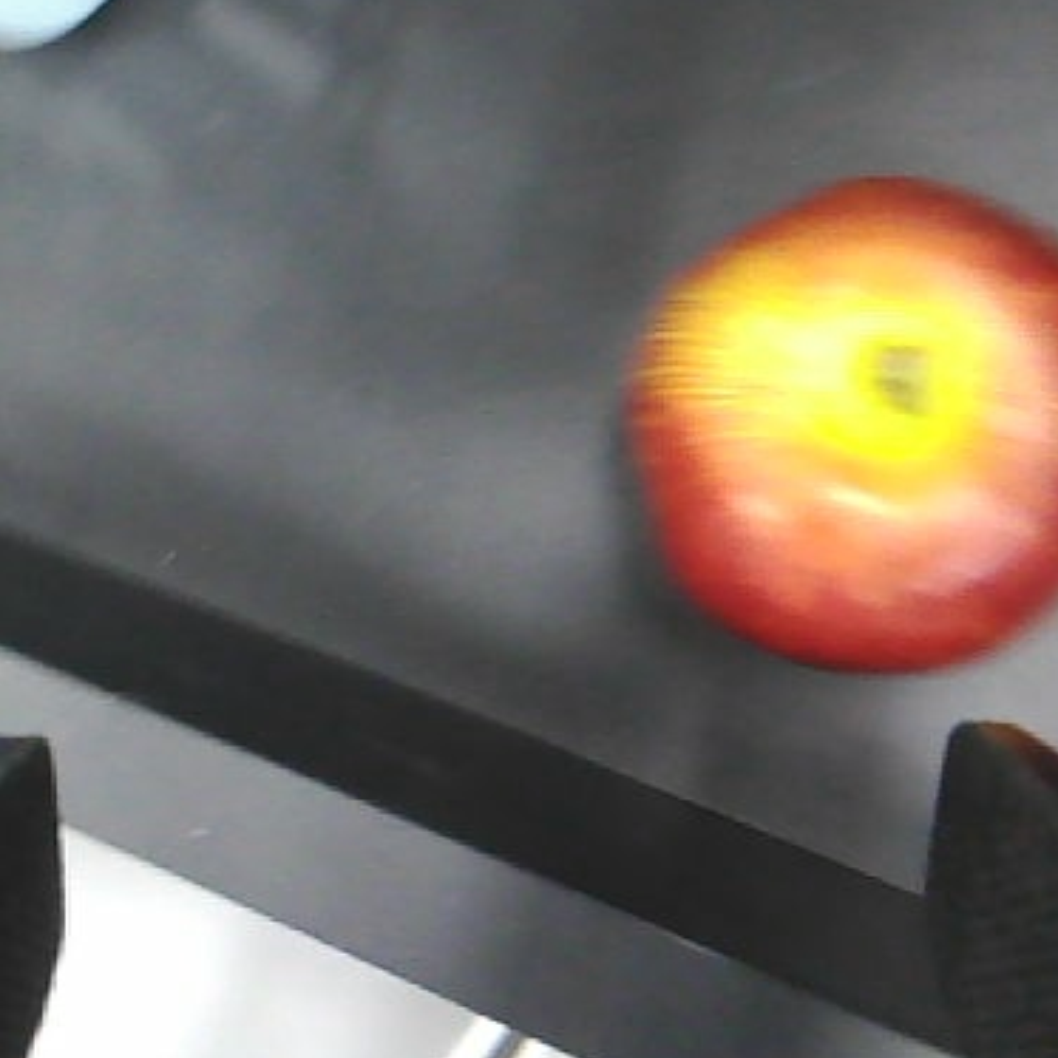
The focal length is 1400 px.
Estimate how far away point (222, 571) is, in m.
0.277
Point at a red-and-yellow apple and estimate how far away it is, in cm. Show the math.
Pixel: (886, 424)
Opposite edges: (769, 647), (989, 208)
Apparent size = √((989 − 769)² + (647 − 208)²) = 491 px
True size ≈ 7.1 cm
Depth = focal length × true size / apparent size = 1400 × 7.1 / 491 = 20.2 cm
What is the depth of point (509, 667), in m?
0.264
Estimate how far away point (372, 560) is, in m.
0.271
